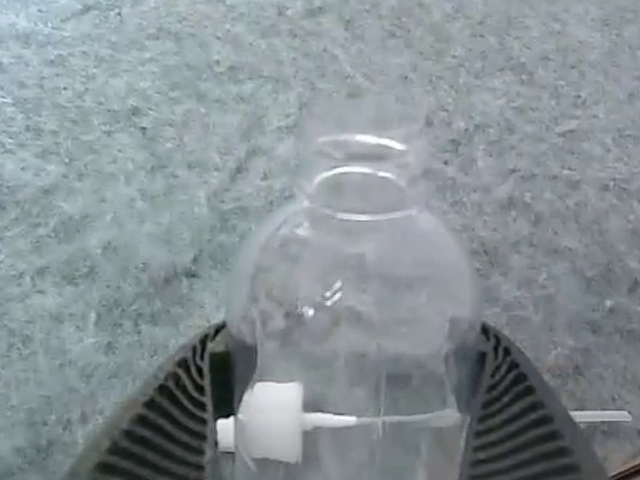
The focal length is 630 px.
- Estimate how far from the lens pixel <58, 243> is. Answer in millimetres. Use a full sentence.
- Pixel <58, 243> lies at roughly 236 millimetres from the camera.
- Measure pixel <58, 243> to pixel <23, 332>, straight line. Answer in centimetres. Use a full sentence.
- From pixel <58, 243> to pixel <23, 332> it is 3.4 centimetres.
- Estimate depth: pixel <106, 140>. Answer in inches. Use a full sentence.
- Pixel <106, 140> sits 10.2 inches from the camera.
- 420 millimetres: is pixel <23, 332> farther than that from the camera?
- No.
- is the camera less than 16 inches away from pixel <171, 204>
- Yes.
